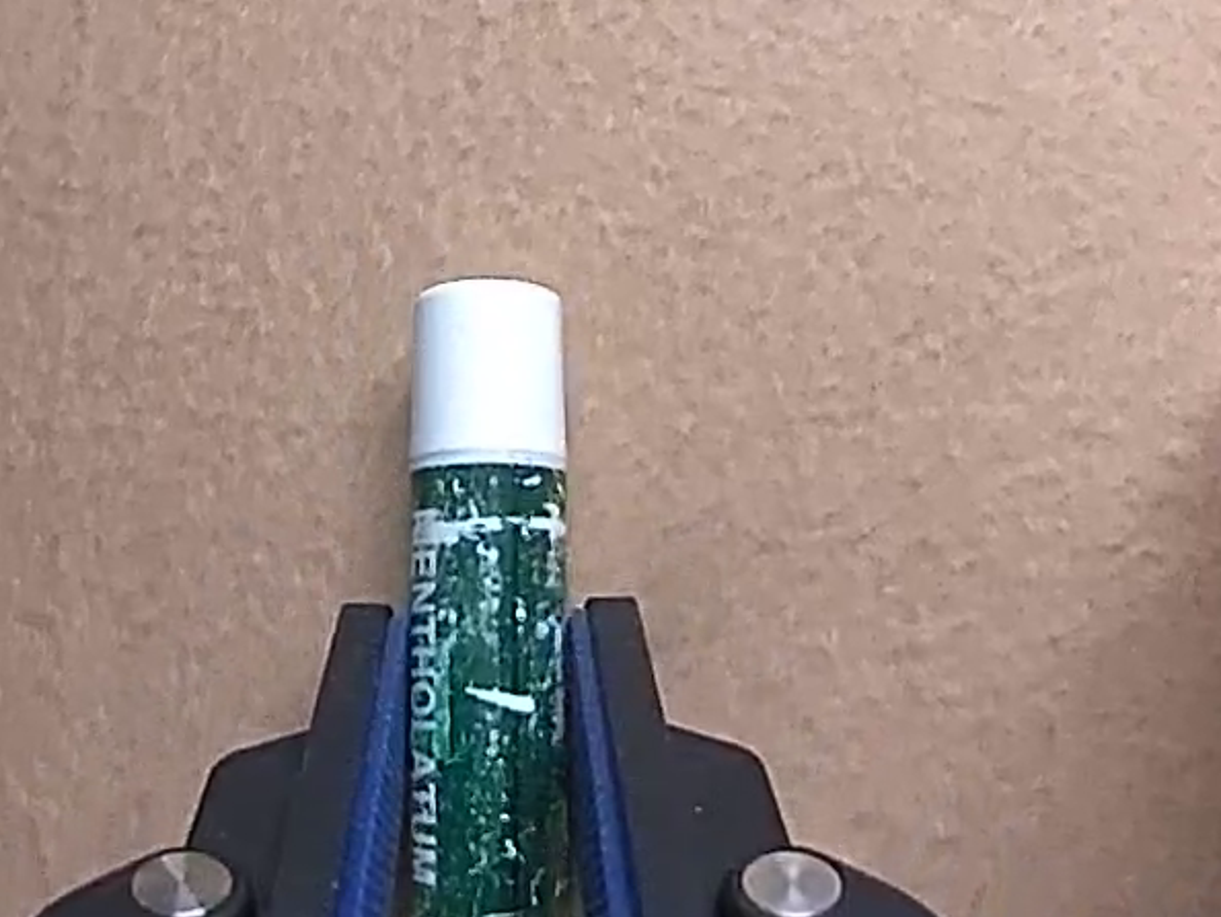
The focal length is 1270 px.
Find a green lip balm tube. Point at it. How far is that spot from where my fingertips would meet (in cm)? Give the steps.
Where the fingertips would meet: pixel (493, 664), depth ≈ 12.9 cm
Green lip balm tube: pixel (494, 342), depth ≈ 12.4 cm
Forward = object depth - fingertip depth = 12.4 - 12.9 = -0.5 cm
Right of the fingertips ≈ 0.0 cm
Down from the fingertips ≈ -3.4 cm
Total distance = √(forward² + right² + down²) = √((-0.5)² + 0.0² + (-3.4)²) = 3.4 cm
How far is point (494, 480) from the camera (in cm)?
12.0
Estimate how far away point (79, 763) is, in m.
0.137
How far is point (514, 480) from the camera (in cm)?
12.0
